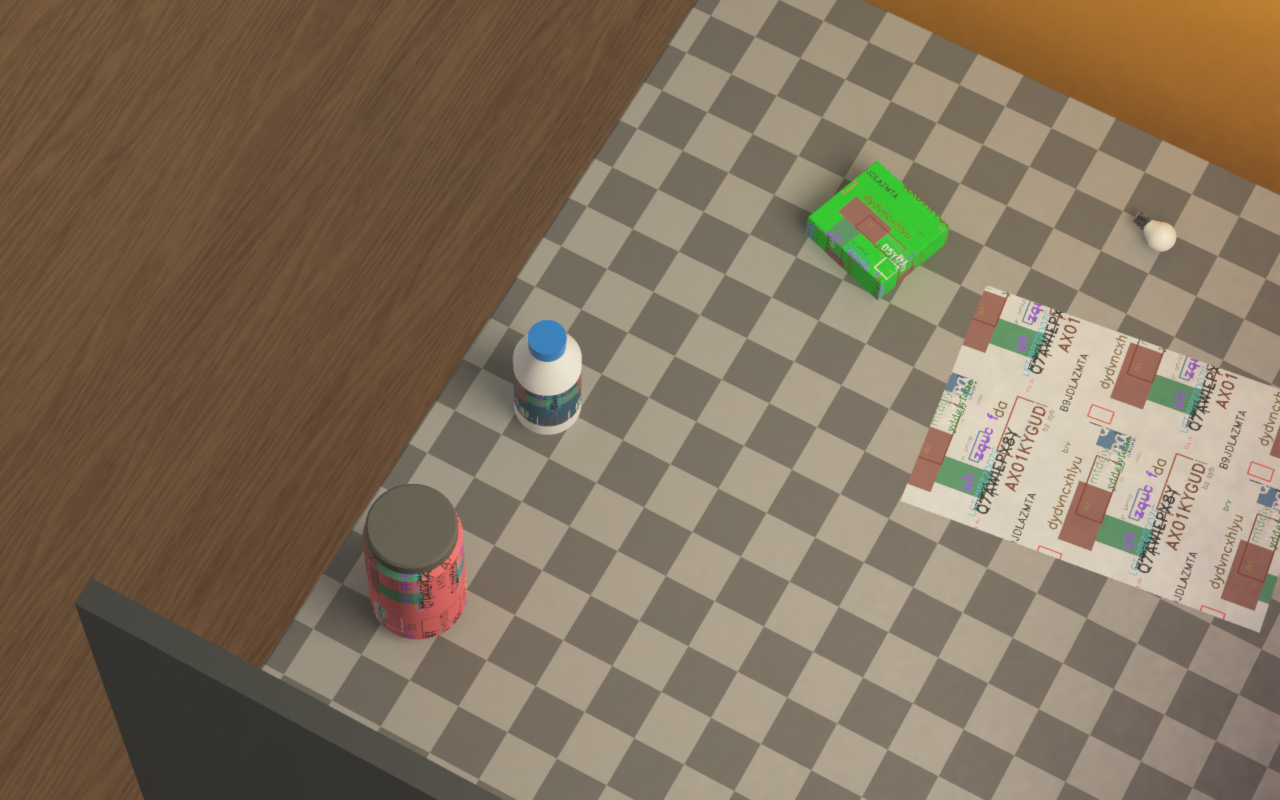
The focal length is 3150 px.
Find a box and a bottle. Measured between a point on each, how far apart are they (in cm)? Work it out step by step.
Box: pixel (877, 230), depth ~ 257.1 cm
Bottle: pixel (547, 379), depth ~ 243.8 cm
Gap across the image ~ 29.2 cm
Depth gap = 257.1 - 243.8 = 13.3 cm
Distance = sqrt(gap across the image**2 + depth gap**2) = sqrt(29.2**2 + 13.3**2) = 32.1 cm
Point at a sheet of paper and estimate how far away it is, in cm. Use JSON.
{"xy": [1109, 457], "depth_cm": 251.8}
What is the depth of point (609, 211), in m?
2.608
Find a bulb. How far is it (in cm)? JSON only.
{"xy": [1156, 232], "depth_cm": 258.5}
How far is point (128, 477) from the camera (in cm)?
345.4
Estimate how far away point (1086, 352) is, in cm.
255.9
